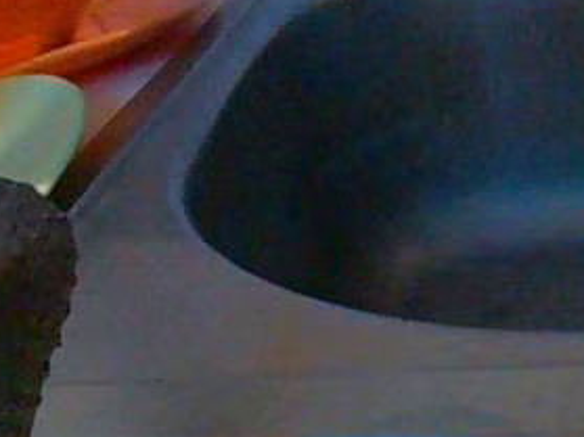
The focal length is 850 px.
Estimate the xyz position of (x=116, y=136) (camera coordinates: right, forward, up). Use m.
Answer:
(-0.057, 0.269, 0.027)

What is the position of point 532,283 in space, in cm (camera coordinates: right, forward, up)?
(12.4, 43.5, -3.3)

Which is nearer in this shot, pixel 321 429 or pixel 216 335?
pixel 321 429

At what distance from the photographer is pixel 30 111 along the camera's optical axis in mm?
268

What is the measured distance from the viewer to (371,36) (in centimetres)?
42.1

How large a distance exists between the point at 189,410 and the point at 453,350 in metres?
0.045

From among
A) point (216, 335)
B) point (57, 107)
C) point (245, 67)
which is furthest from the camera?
point (245, 67)

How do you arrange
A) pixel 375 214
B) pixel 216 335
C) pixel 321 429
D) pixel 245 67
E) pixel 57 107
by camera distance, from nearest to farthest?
pixel 321 429, pixel 216 335, pixel 57 107, pixel 245 67, pixel 375 214

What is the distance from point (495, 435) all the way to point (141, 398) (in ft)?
0.197

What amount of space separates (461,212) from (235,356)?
329 millimetres

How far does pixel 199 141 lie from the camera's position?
0.267 metres

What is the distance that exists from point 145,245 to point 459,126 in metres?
0.288

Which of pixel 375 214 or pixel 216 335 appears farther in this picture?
pixel 375 214

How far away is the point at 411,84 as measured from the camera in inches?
17.17

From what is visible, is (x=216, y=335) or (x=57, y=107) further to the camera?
(x=57, y=107)

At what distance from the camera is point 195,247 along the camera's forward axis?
19.2 centimetres

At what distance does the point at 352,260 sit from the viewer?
16.30 inches

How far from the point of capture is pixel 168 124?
0.882ft

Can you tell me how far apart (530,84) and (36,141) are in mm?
286

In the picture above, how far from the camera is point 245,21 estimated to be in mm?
388

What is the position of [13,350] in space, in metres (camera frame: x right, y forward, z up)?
(-0.027, 0.083, -0.013)

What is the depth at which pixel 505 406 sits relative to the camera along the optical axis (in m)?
0.126

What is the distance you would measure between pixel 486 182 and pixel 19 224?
398 millimetres
